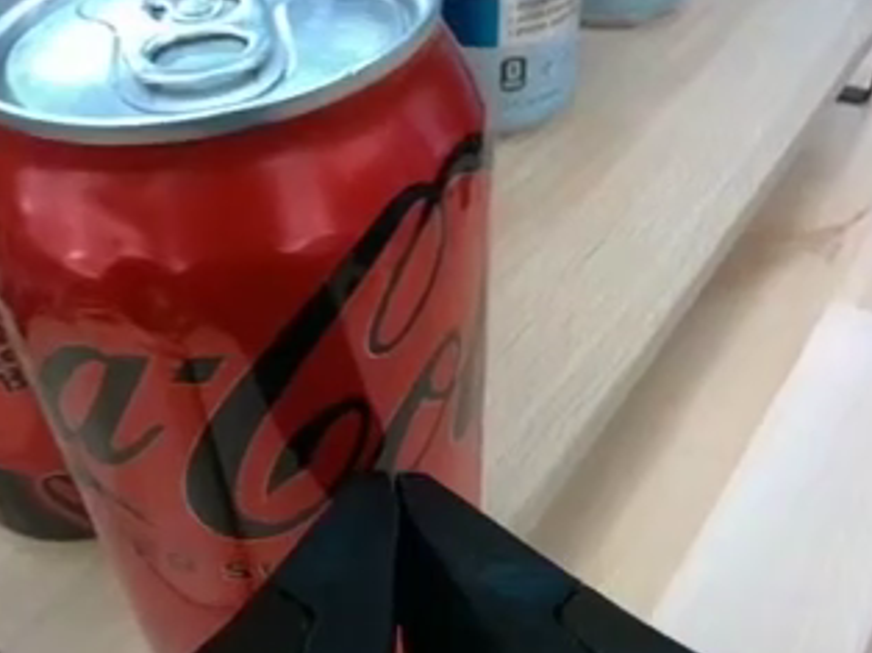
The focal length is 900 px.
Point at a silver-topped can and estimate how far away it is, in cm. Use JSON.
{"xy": [226, 143], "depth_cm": 9.1}
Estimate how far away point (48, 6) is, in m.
0.110
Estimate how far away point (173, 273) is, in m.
0.096
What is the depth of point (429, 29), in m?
0.100
